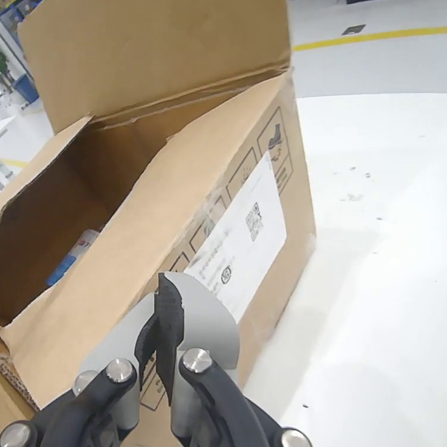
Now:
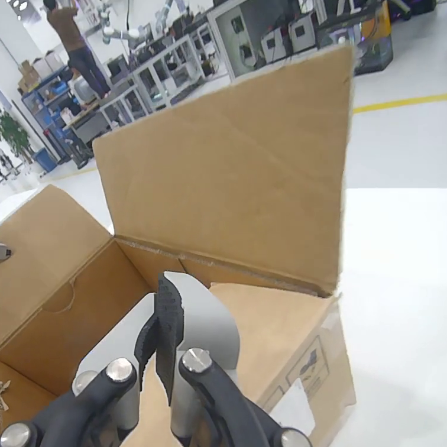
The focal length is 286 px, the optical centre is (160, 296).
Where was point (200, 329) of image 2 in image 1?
moved
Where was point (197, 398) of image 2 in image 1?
on the gripper
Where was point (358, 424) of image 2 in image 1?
out of view
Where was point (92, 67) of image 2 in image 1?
out of view
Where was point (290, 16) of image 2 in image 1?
out of view
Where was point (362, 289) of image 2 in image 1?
out of view
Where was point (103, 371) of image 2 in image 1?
on the gripper
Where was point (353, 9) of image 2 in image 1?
out of view
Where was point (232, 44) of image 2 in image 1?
out of view
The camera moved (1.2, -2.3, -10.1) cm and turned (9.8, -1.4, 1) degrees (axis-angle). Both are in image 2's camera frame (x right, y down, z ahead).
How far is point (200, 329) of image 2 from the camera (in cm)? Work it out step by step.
In image 1: it moved, so can't triangulate
Estimated depth ≈ 9.2 cm
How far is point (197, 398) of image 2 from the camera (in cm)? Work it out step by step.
In image 1: it moves with the camera, so can't triangulate
Estimated depth ≈ 7.9 cm
